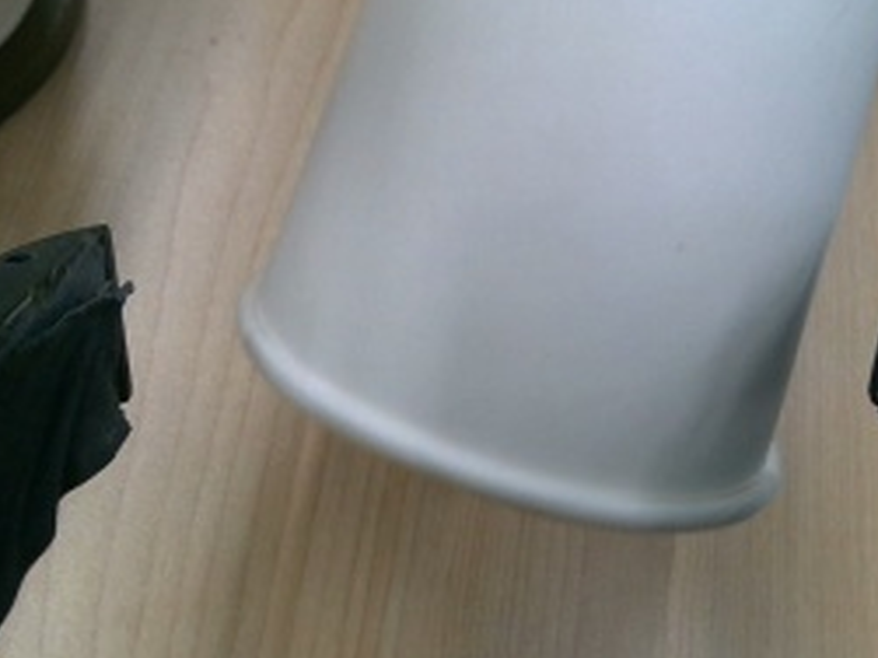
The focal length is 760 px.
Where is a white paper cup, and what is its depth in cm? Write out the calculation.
Position in the image: (526, 302)
Opposite edges: (346, 63), (841, 191)
Span in the image = sqrt((841 - 346)^2 + (191 - 63)^2) = 511 px
Real span ≈ 6.0 cm
Depth = focal length * real span / span in the image = 760 * 6.0 / 511 = 8.9 cm
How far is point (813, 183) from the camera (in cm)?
8.1
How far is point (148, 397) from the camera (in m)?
0.18
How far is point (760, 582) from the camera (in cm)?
18.3
